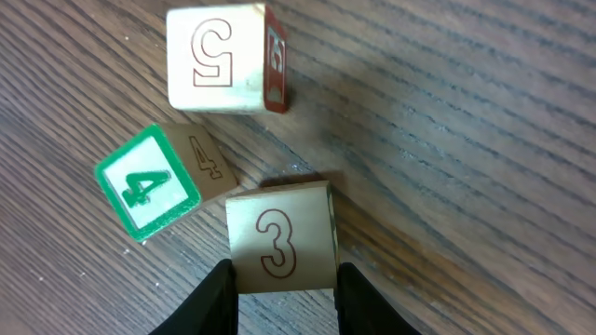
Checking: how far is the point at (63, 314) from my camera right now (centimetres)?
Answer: It's roughly 14.6 cm from the lens.
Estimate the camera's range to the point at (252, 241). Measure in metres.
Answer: The camera is 0.086 m from the point at (252, 241).
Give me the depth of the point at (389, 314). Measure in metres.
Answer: 0.063 m.
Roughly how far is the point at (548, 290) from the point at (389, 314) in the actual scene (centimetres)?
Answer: roughly 8.1 cm
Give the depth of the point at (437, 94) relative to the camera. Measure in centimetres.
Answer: Looks like 10.5 cm.
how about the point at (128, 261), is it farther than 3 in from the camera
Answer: Yes
